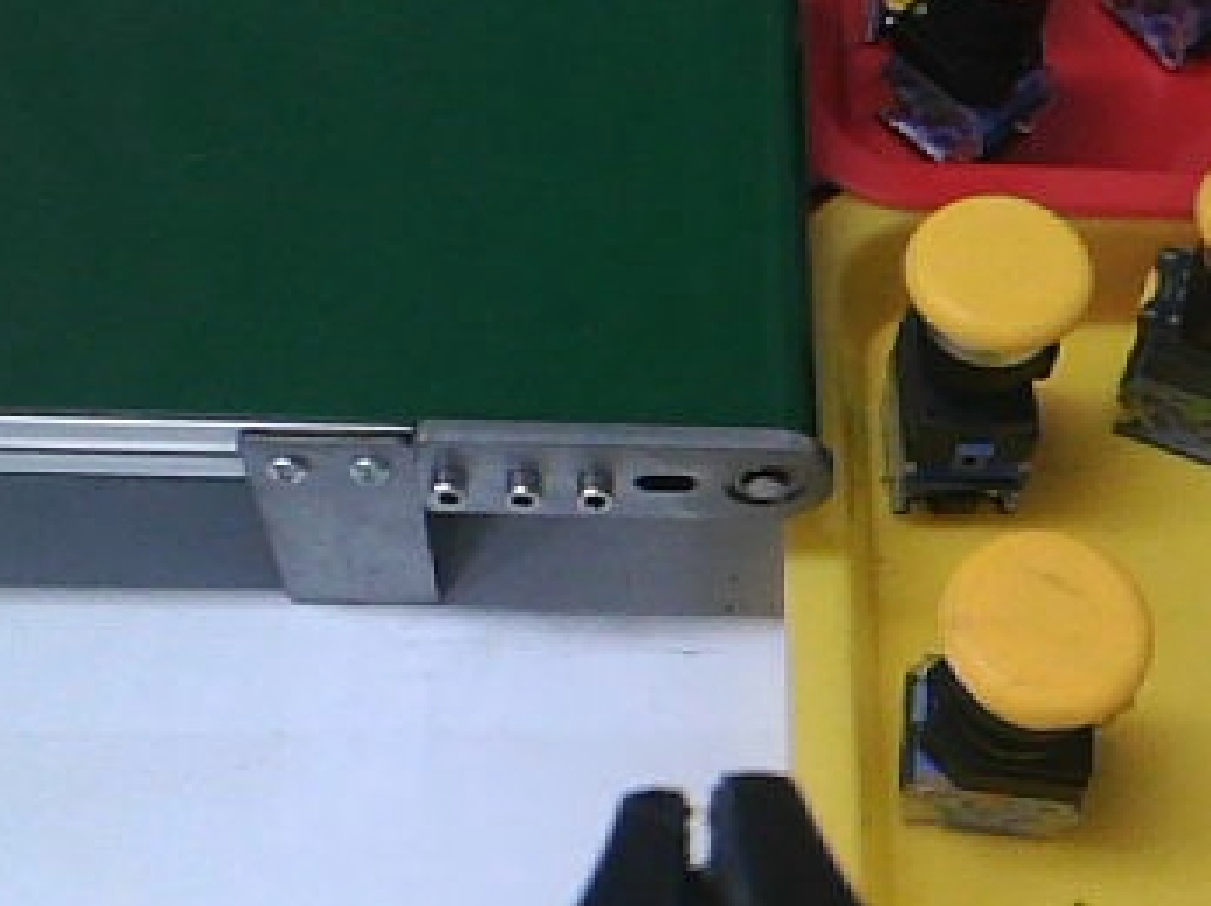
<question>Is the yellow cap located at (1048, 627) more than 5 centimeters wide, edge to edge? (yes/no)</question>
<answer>No.</answer>
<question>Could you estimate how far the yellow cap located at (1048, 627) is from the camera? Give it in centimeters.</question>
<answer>30.3 centimeters.</answer>
